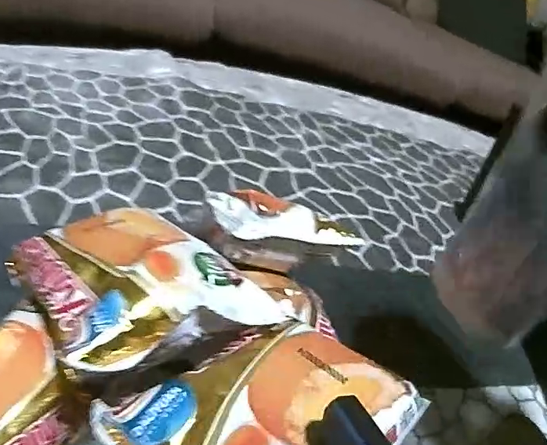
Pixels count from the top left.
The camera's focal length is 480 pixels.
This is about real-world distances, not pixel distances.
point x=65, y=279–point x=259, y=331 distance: 3 in.
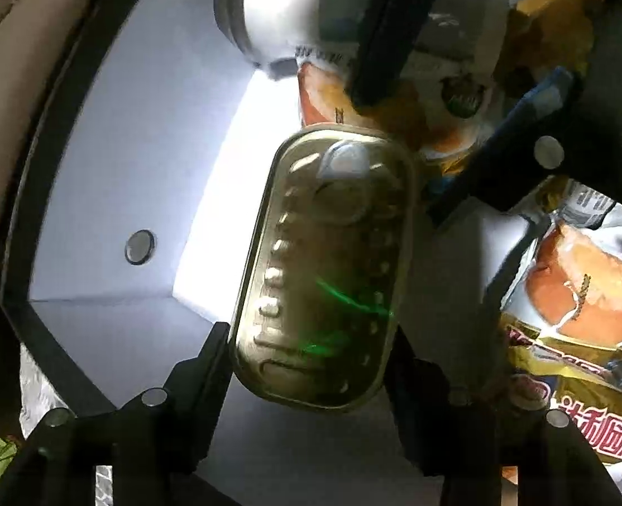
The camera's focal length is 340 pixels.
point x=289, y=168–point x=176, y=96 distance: 4 in.
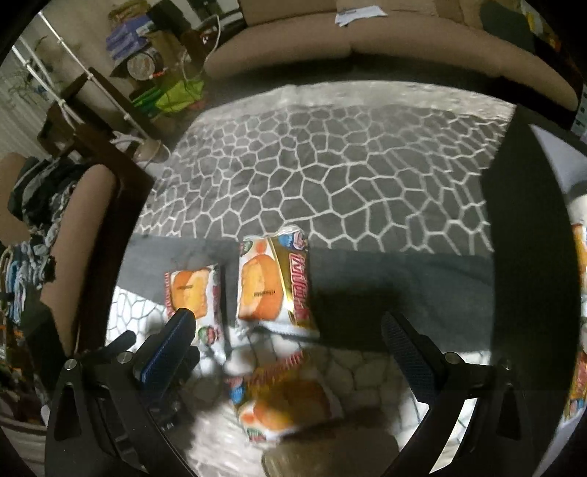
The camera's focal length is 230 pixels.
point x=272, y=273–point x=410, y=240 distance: 5 in.
